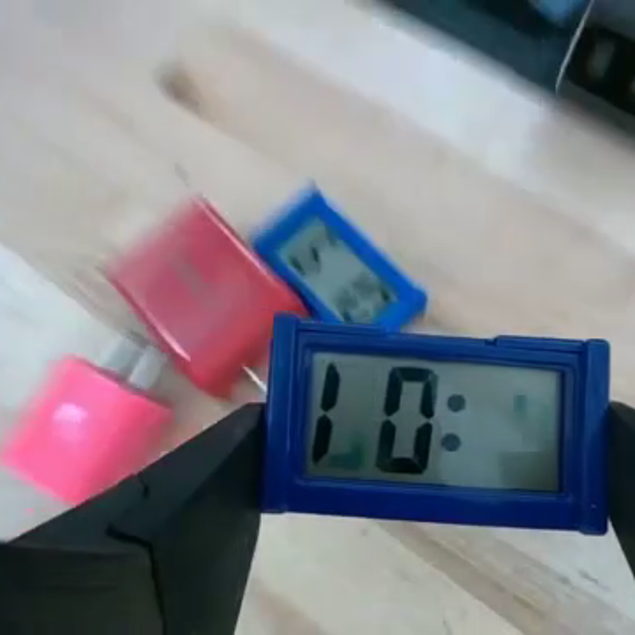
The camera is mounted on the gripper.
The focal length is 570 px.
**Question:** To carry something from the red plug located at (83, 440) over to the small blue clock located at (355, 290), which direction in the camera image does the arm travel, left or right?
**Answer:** right

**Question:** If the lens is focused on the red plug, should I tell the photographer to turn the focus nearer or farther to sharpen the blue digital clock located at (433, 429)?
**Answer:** nearer

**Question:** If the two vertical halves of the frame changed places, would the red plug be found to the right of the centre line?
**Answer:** yes

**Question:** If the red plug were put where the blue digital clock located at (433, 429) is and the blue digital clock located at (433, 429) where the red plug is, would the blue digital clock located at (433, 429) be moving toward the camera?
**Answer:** no

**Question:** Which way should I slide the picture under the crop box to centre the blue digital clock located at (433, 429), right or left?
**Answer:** left

